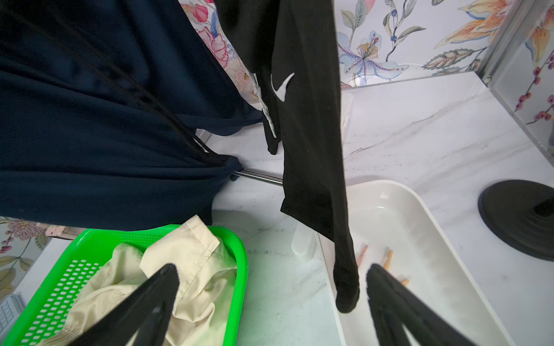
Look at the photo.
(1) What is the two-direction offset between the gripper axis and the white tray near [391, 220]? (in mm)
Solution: right: 208 millimetres, down: 142 millimetres
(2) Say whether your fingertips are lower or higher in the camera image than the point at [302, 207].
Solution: lower
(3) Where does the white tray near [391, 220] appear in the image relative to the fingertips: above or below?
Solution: above
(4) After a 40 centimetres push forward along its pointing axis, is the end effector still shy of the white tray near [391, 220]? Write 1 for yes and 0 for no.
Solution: 0
